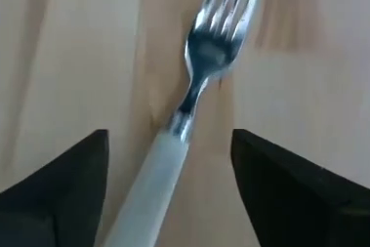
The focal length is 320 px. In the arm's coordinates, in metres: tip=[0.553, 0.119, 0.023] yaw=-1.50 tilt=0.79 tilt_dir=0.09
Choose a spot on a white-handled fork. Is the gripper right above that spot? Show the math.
White-handled fork: at (200, 84)
Going straight down, the gripper lands at: (178, 151)
Gap right in the image ≈ 0.011 m
Gap up in the image ≈ 0.029 m
Image right, in the arm's axes = (cos(yaw), sin(yaw)) = (cos(-1.50), sin(-1.50)) = (0.071, -0.997)
Image up, in the arm's axes = (-sin(yaw), cos(yaw)) = (0.997, 0.071)
Move = gap right × image right + gap up × image up = 0.011 × (0.071, -0.997) + 0.029 × (0.997, 0.071) = (0.030, -0.009) m
Target = tip + move = (0.553, 0.119) + (0.030, -0.009) = (0.583, 0.110) m
Length of the move = √(0.030² + (-0.009)²) = 0.031 m
Lined up (within 0.02 m)? 0.031 ≥ 0.02, so no
